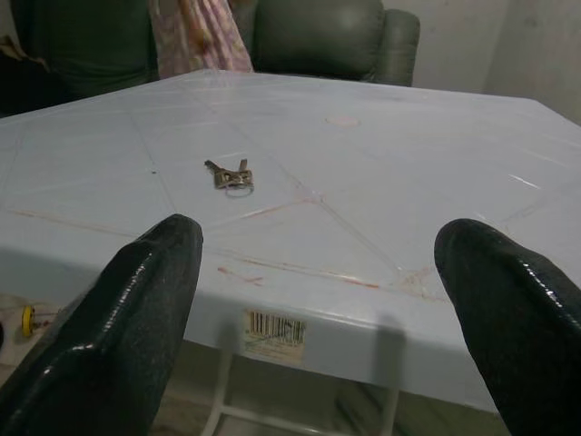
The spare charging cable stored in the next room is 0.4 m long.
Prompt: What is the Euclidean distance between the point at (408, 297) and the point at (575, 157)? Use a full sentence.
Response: From the point at (408, 297) to the point at (575, 157) it is 14.9 in.

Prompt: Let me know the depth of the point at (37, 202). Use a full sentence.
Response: Seen from the camera, the point at (37, 202) lies at a depth of 10.0 in.

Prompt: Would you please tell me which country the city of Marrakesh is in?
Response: Morocco

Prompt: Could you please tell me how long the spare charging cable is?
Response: 0.4 m

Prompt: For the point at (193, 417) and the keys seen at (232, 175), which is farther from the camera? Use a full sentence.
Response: For the point at (193, 417) versus the keys seen at (232, 175), the deeper object is the point at (193, 417).

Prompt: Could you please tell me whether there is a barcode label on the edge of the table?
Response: Yes, there is a barcode label on the table's front edge.

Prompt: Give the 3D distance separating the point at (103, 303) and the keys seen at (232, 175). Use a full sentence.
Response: The distance of the point at (103, 303) from the keys seen at (232, 175) is about 9.9 in.

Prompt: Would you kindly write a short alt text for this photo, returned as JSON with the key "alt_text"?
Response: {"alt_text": "A small metal object with a ring on a scuffed white table, seen between two dark gripper fingers, with a padded seat behind."}

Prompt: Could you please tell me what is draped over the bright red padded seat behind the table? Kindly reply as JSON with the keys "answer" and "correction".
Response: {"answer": "A pinkish patterned cloth", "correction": "The padded seat is dark green or grey, not bright red."}

